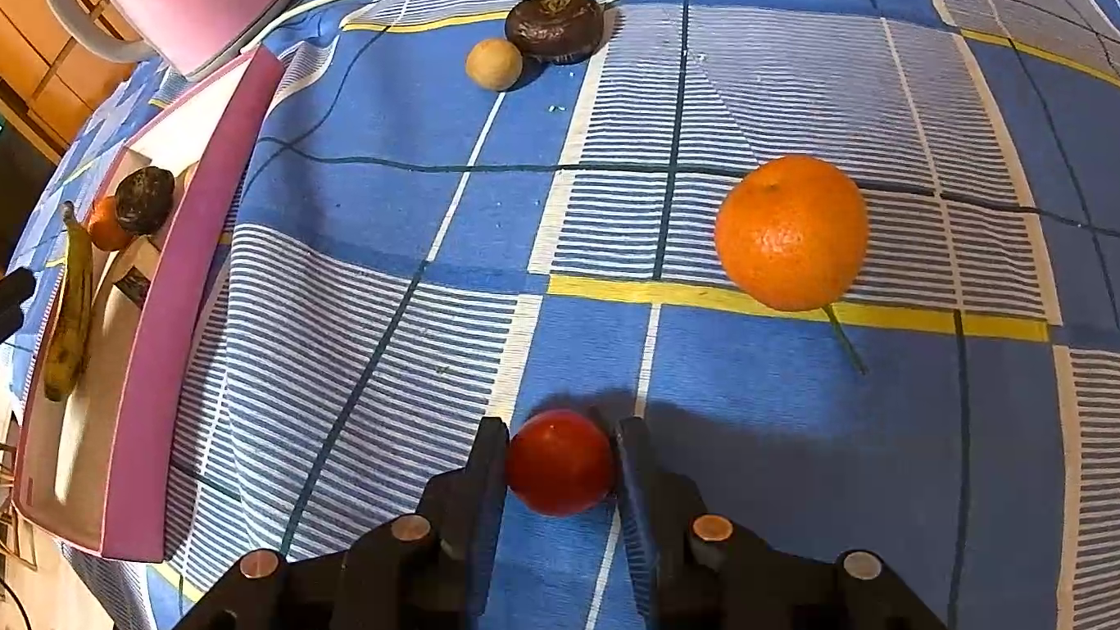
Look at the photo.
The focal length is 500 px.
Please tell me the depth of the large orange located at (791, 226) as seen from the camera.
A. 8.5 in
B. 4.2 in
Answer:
B
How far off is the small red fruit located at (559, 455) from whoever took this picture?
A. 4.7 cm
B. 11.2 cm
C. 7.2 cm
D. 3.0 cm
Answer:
B
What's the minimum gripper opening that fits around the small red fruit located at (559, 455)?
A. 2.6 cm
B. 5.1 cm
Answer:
A
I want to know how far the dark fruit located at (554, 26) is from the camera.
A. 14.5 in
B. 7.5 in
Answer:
B
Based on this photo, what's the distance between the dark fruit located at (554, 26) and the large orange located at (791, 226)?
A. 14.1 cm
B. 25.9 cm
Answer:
A
